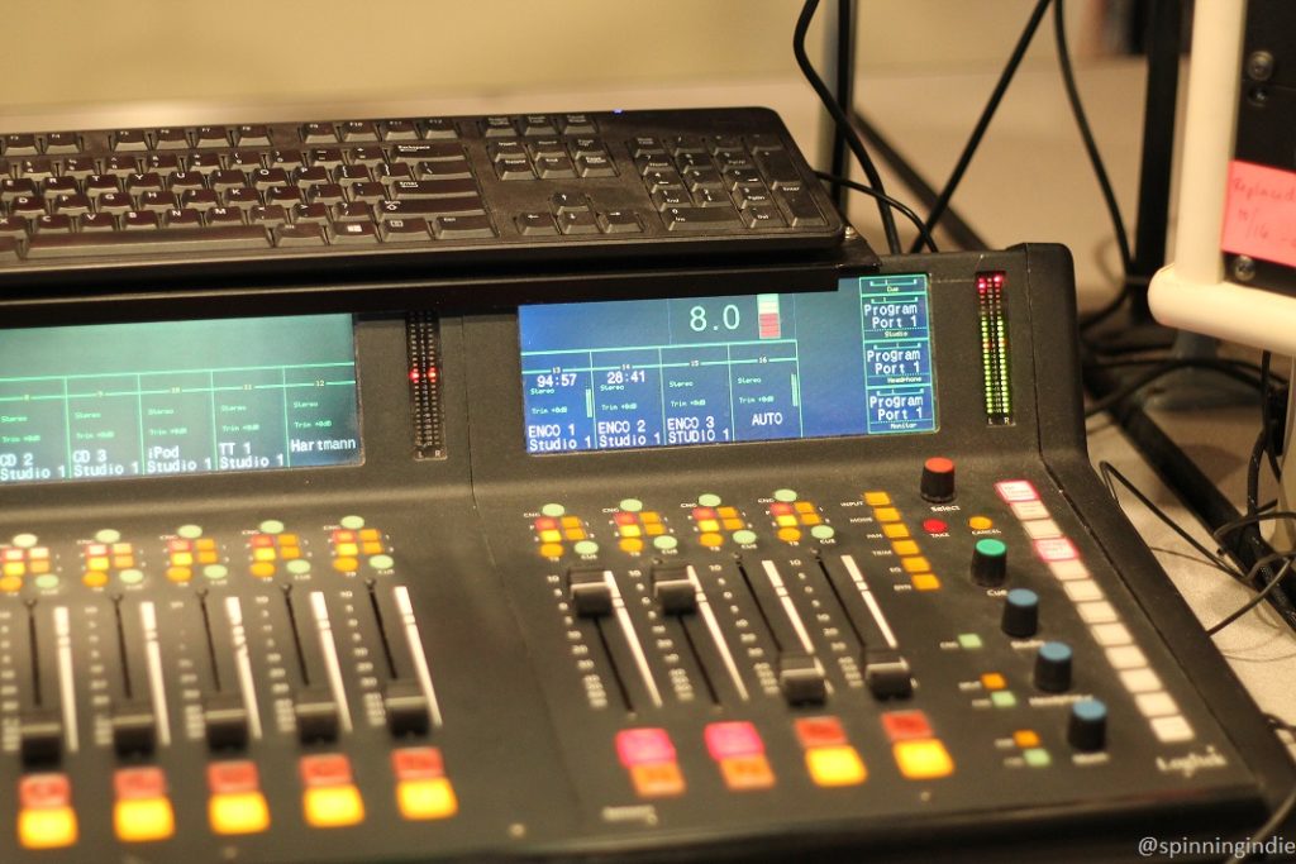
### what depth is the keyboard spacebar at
102.5 cm.

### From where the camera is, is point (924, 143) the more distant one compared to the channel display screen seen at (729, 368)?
Yes.

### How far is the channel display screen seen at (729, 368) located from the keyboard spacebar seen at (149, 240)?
25.4 cm.

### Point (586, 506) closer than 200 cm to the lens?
Yes.

